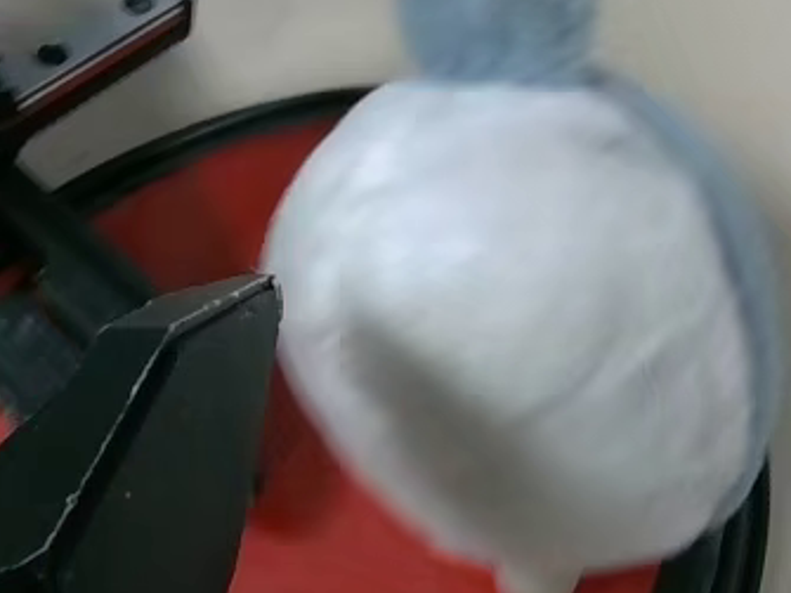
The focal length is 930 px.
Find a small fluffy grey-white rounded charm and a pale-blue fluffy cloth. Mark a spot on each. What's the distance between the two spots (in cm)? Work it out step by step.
Small fluffy grey-white rounded charm: at (520, 263), depth ≈ 11.3 cm
Pale-blue fluffy cloth: at (487, 17), depth ≈ 12.5 cm
Gap in the image plane ≈ 3.3 cm
Depth gap = 12.5 - 11.3 = 1.2 cm
Straight-line distance = sqrt(gap in the image plane^2 + depth gap^2) = sqrt(3.3^2 + 1.2^2) = 3.5 cm
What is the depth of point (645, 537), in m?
0.128
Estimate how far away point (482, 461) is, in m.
0.121
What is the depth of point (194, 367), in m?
0.077
